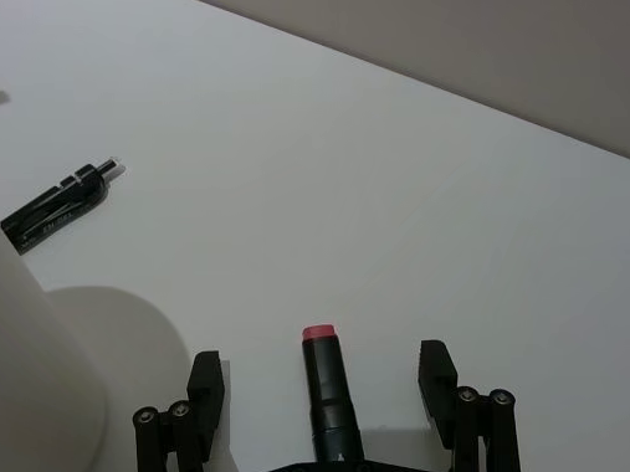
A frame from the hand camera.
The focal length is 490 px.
[INFO] pixel (352, 127) range from camera: 25.4 cm
[INFO] viewer distance to pixel (1, 185): 23.2 cm
[INFO] pixel (264, 119) vs the black pen seen at (55, 208) nearer: the black pen seen at (55, 208)
[INFO] camera range to pixel (144, 328): 20.0 cm
[INFO] lens-to-pixel (532, 136) distance: 25.1 cm
[INFO] depth of pixel (269, 131): 25.2 cm
[INFO] distance between the black pen seen at (55, 208) and pixel (532, 136): 23.4 cm
